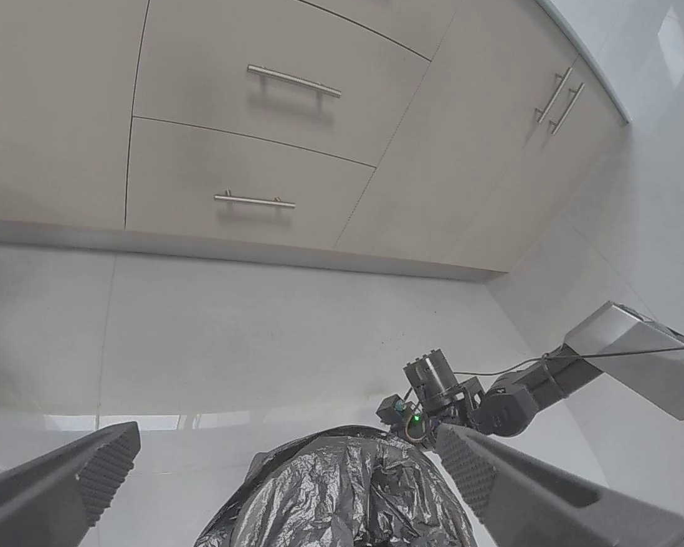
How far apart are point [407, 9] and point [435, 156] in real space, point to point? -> 31 cm
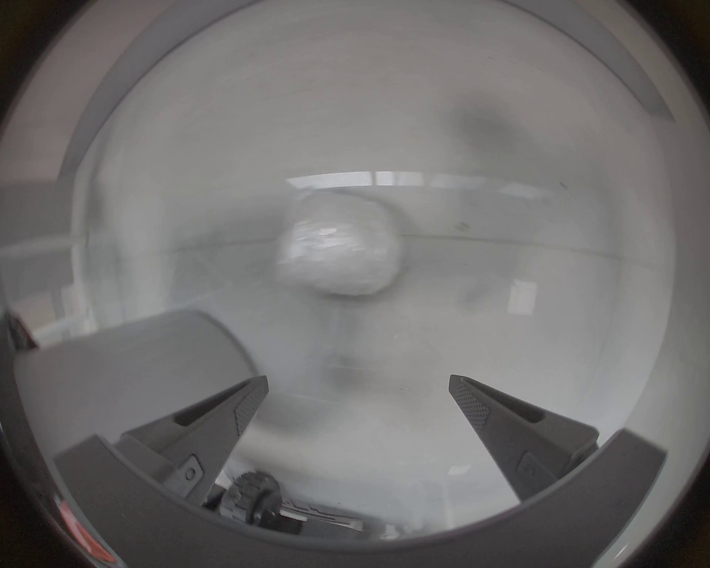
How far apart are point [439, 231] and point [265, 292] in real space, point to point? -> 17 cm
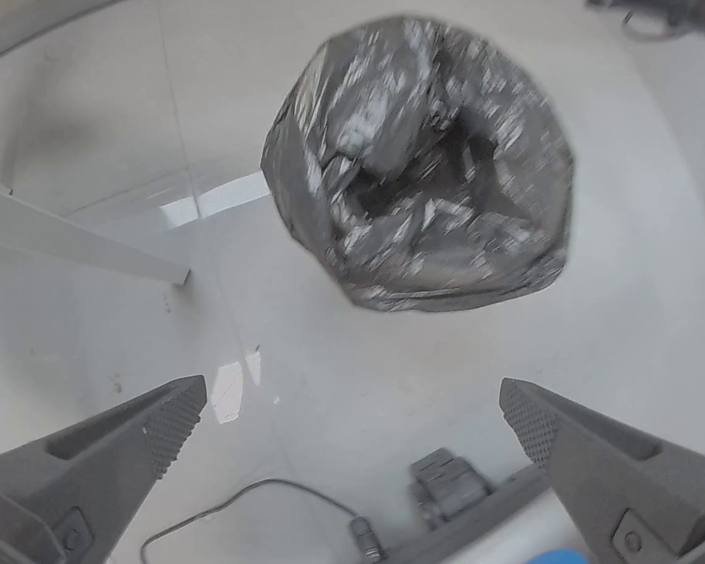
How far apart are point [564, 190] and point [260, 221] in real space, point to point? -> 37 cm
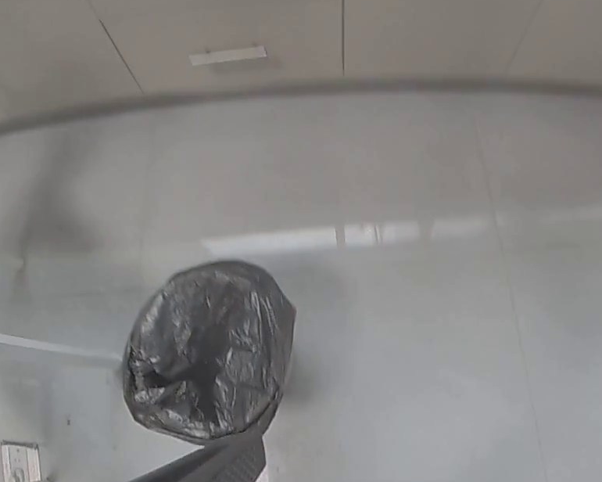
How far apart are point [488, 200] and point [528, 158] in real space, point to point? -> 17 cm
